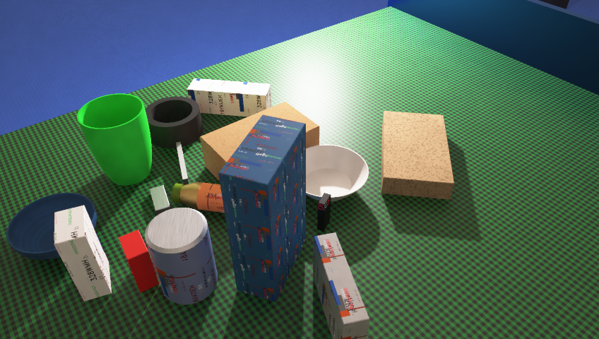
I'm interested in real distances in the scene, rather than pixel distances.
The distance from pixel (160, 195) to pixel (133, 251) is 172 millimeters.
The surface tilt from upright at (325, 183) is 90 deg.
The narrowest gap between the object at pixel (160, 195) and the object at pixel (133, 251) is 92 millimeters.
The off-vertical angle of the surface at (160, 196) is 90 deg.
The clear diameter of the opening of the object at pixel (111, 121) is 94 millimeters.
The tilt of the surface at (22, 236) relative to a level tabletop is 47 deg.
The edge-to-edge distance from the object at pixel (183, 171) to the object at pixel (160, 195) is 31 millimeters.
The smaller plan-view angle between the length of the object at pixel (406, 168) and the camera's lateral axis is 82 deg.
